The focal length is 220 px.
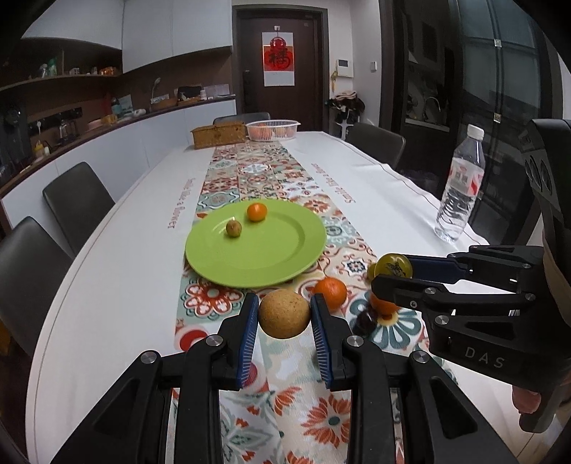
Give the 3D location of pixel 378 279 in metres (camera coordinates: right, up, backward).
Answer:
(0.062, -0.031, -0.137)

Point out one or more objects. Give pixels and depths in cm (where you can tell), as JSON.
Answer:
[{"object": "round tan fruit", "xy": [284, 314], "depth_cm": 10.5}, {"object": "white basket", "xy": [273, 129], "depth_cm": 92.9}, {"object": "green plate", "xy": [272, 257], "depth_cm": 31.7}, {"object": "green tomato", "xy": [393, 265], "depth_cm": 14.5}, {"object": "wicker box", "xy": [218, 136], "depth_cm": 94.7}, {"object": "water bottle", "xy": [459, 188]}]

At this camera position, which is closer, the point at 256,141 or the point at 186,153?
the point at 186,153

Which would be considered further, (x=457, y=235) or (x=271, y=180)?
(x=271, y=180)

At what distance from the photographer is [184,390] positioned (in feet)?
0.15

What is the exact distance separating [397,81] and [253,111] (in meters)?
1.50

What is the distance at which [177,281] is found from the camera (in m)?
0.29

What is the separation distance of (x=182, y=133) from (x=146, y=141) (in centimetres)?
35.5

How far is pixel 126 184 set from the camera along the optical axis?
1285 mm

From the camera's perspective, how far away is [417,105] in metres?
2.10

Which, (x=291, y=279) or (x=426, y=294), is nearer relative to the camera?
(x=426, y=294)

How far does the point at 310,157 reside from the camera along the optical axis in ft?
2.42

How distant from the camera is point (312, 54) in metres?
1.86

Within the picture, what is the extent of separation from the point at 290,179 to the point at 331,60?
212.0cm

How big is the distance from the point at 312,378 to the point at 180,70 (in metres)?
2.40

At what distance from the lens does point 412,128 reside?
178.8cm

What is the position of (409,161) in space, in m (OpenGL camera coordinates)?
(1.291, 0.754, -1.984)

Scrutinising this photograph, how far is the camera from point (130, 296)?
10.18 inches
